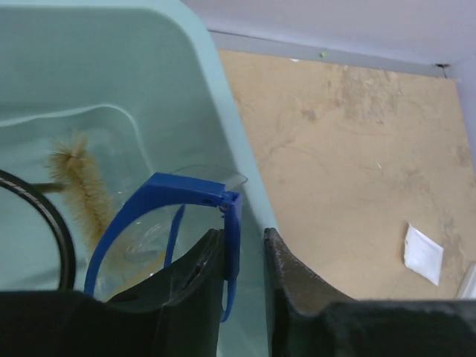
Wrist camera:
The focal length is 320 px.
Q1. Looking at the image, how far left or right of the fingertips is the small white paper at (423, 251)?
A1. 249 millimeters to the right, more or less.

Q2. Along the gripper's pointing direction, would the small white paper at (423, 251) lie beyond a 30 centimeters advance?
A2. No.

